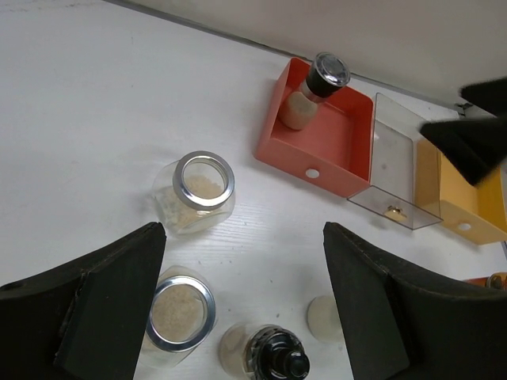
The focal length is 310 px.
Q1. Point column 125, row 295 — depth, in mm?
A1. Approx. 102mm

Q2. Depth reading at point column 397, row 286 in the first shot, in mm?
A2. Approx. 76mm

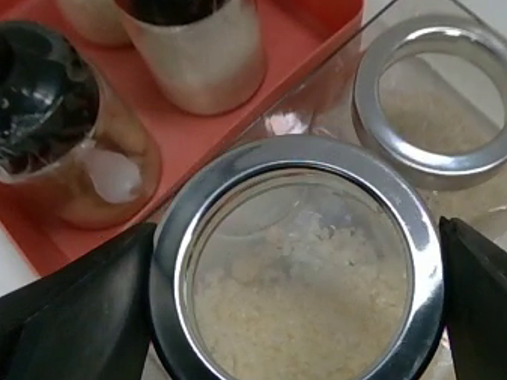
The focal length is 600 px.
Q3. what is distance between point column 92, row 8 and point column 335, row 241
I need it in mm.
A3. Approx. 231mm

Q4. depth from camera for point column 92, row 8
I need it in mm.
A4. Approx. 318mm

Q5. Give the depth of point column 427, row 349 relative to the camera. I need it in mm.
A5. Approx. 117mm

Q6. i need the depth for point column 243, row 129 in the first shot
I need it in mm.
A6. Approx. 515mm

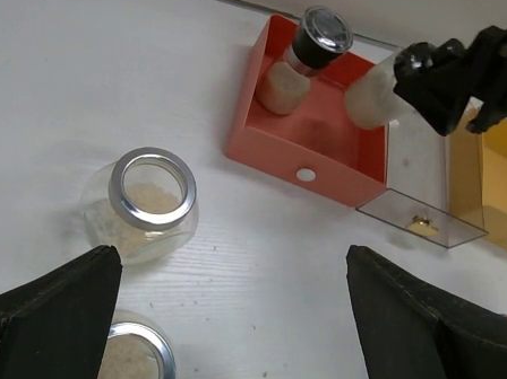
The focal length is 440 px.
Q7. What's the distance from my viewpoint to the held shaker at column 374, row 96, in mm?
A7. Approx. 488mm

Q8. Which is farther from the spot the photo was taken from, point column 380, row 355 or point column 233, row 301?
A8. Point column 233, row 301

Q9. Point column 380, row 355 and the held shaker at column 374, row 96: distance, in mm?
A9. Approx. 414mm

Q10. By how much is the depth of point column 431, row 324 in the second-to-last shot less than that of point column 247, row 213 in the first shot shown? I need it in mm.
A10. 343mm

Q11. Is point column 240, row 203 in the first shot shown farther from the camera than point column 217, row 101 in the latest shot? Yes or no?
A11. No

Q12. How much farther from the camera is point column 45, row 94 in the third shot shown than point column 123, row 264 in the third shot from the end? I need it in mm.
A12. 351mm

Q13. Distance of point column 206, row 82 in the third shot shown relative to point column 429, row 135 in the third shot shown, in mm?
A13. Approx. 362mm

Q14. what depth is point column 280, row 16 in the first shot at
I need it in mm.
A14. Approx. 563mm

